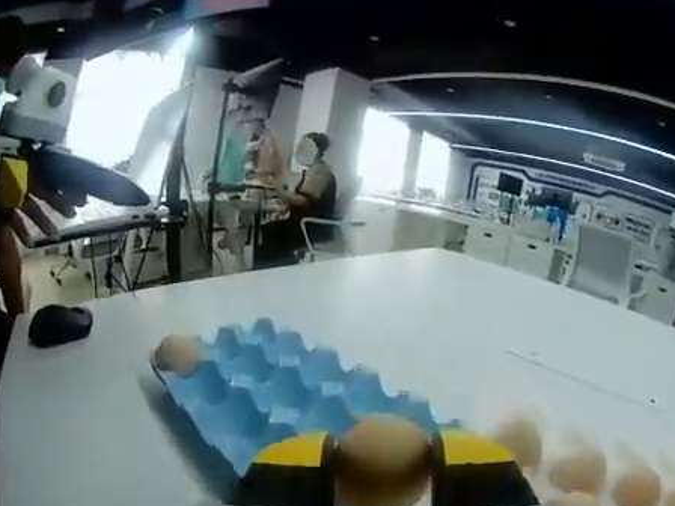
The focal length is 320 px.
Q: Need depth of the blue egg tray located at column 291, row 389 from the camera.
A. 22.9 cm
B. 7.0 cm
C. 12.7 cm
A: A.
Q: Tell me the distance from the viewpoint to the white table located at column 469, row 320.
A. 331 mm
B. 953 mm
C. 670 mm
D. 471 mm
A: D.
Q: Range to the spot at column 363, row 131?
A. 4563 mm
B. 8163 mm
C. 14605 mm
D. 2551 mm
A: A.
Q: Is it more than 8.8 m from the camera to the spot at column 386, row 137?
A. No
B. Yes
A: A.
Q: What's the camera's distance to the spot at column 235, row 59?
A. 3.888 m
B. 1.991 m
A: A.
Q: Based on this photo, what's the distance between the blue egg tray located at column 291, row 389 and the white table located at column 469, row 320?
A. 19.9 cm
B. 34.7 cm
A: B.
